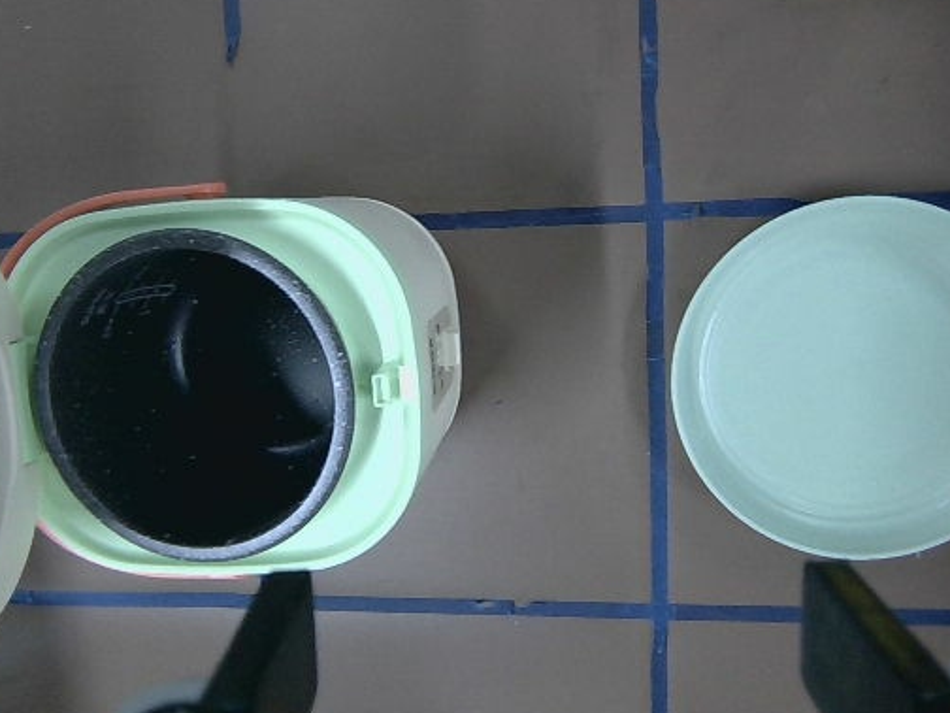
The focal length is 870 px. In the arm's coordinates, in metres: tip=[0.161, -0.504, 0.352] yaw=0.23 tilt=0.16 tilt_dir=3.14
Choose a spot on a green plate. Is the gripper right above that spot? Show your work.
Green plate: pixel (868, 349)
Spot straight below the gripper: (602, 337)
Error right in the picture ≈ 0.147 m
Error up in the picture ≈ -0.006 m
Picture right, in the arm's axes = (cos(yaw), sin(yaw)) = (cos(0.23), sin(0.23)) = (0.974, 0.228)
Picture up, in the arm's axes = (-sin(yaw), cos(yaw)) = (-0.228, 0.974)
Move = error right × picture right + error up × picture up = 0.147 × (0.974, 0.228) + (-0.006) × (-0.228, 0.974) = (0.145, 0.028) m
Target = tip + move = (0.161, -0.504) + (0.145, 0.028) = (0.306, -0.476) m
Distance to move = √(0.145² + 0.028²) = 0.148 m
Lined up (within 0.02 m)? 0.148 ≥ 0.02, so no
